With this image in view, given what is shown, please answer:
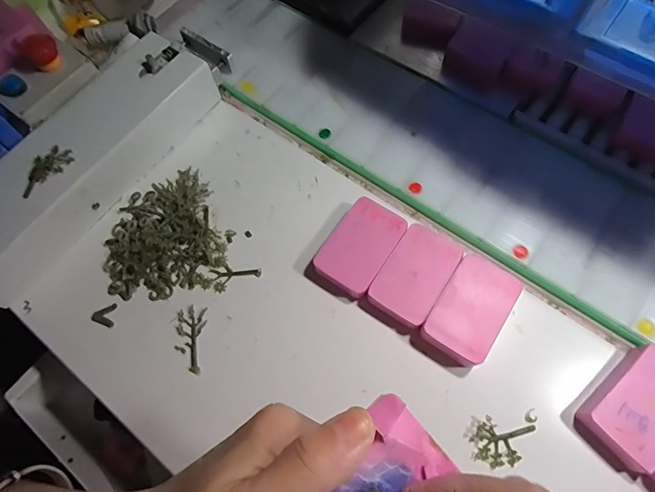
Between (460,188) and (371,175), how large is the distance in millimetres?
75

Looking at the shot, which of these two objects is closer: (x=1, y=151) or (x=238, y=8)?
(x=1, y=151)

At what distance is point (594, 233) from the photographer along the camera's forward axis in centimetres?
31.5

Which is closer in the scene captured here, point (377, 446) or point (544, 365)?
point (377, 446)

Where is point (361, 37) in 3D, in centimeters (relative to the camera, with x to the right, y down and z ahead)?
(3.5, -21.5, 41.9)

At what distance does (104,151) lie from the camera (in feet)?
1.057

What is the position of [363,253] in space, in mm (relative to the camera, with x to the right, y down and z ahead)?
(27, 5, 307)

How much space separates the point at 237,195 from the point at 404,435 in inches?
10.11

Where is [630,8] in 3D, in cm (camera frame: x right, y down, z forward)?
(15.6, -12.2, 20.8)

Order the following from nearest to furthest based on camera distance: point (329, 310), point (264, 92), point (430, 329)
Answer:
point (430, 329), point (329, 310), point (264, 92)

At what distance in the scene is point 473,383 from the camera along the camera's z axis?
0.286m

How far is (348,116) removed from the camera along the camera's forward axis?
14.67 inches

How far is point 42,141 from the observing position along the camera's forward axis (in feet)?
1.063

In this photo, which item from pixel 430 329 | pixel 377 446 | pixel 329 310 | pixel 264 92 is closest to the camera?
pixel 377 446

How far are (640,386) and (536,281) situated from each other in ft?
0.297

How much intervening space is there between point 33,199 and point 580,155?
448mm

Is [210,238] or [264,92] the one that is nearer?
[210,238]

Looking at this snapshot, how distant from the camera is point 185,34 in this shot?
0.386 m

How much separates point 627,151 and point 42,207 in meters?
0.481

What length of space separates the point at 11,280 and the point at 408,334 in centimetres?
30.5

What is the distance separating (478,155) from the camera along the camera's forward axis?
34.5 cm

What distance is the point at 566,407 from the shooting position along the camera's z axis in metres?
0.276

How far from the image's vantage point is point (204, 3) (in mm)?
449
